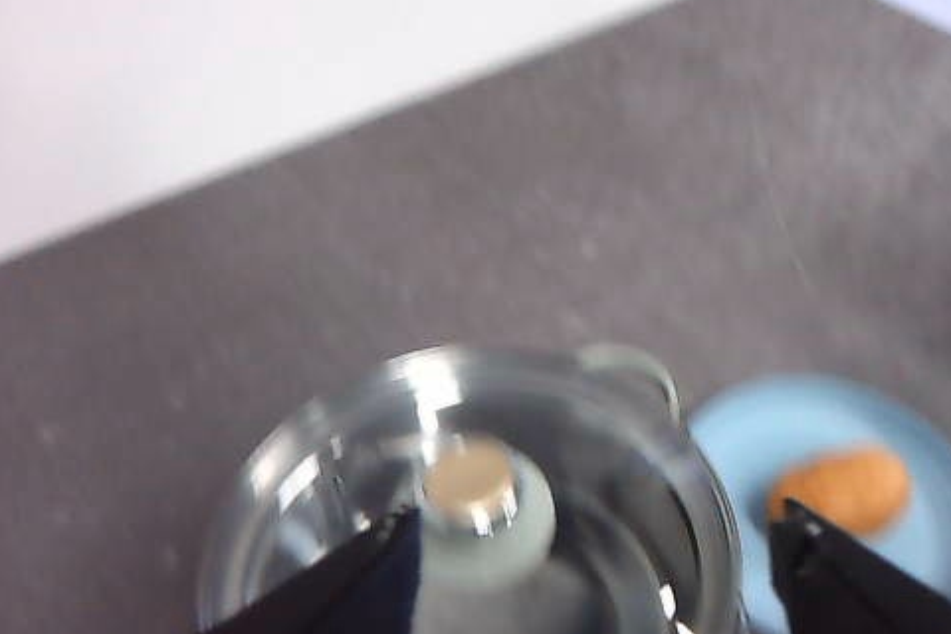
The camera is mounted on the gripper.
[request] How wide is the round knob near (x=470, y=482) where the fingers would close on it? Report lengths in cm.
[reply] Approximately 3.7 centimeters
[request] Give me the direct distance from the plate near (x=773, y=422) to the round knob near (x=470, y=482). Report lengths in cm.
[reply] Approximately 31.1 centimeters
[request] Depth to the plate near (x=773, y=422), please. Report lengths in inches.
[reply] Approximately 24.8 inches
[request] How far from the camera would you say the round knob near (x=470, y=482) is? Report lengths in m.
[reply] Approximately 0.374 meters
